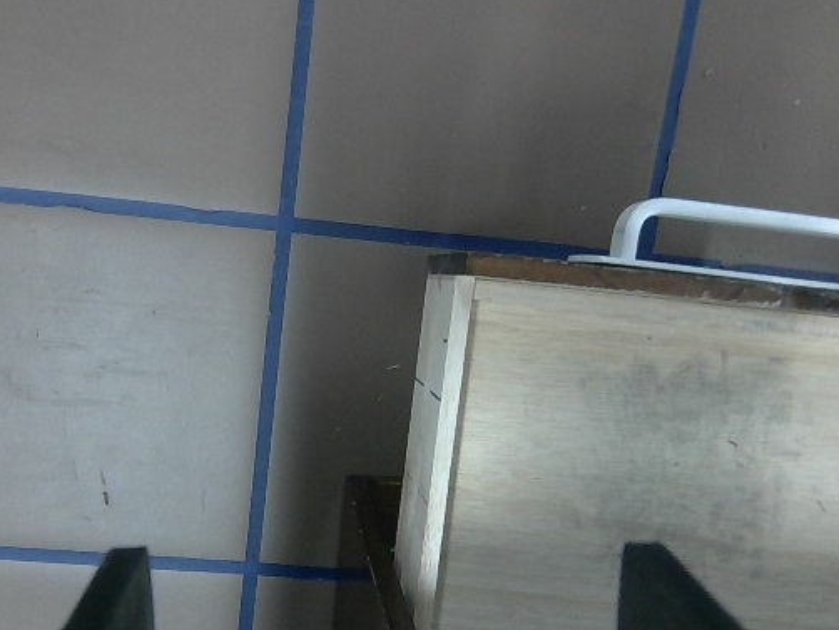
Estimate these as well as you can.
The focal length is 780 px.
Gripper-view vertical move to the white handle: Up.
hand lateral shift for the white handle: 136 millimetres to the right.
remaining end effector advance to the white handle: 219 millimetres.
